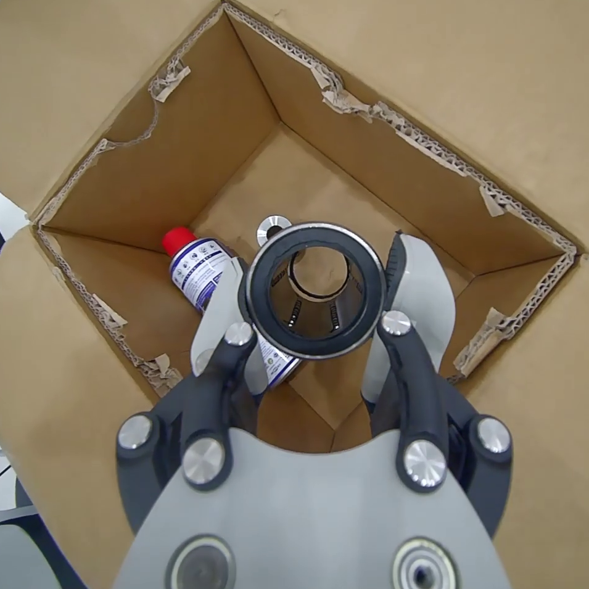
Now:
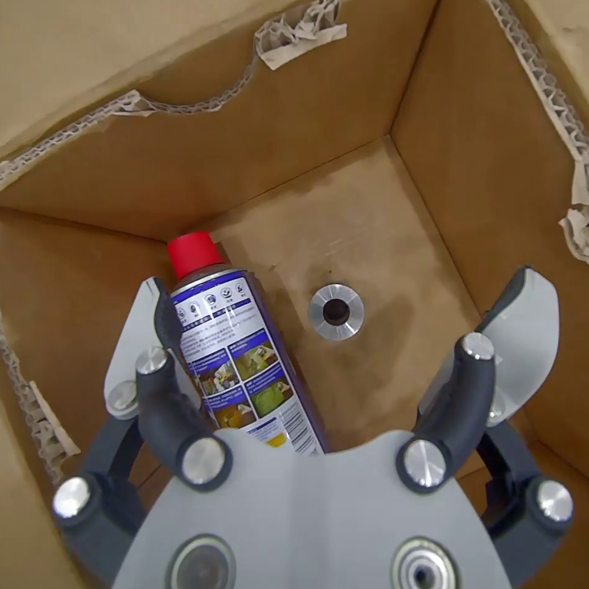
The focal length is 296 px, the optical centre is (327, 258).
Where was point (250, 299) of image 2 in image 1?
[220, 251]
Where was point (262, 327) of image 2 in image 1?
hidden
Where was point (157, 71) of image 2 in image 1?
[111, 124]
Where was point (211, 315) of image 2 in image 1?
[197, 264]
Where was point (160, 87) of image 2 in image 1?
[116, 133]
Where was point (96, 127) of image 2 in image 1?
[92, 163]
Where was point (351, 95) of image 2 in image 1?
[227, 102]
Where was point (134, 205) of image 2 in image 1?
[131, 217]
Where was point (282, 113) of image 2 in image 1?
[189, 127]
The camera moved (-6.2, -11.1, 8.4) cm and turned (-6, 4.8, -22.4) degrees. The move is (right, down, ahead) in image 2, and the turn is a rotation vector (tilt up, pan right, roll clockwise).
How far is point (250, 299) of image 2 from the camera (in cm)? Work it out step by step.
Same point in image 1: (220, 251)
Lens distortion: small
Corrected for the turn = (220, 251) rotated by (6, -4.8, 22.4) degrees = (207, 172)
Disparity in y = 172 - 299 = -127 px
Pixels from centre = 172 - 258 = -86 px
Depth = (focal length * move down - pixels from centre * move ahead) / disparity = (296 * (-11.1) - (-86) * 8.4) / (-127) = (-3285.6 - (-722.4)) / (-127) = -2563.2 / (-127) = 20.2 cm
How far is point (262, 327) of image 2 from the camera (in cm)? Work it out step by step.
Same point in image 1: hidden, so can't triangulate
Estimated depth: about 20.2 cm
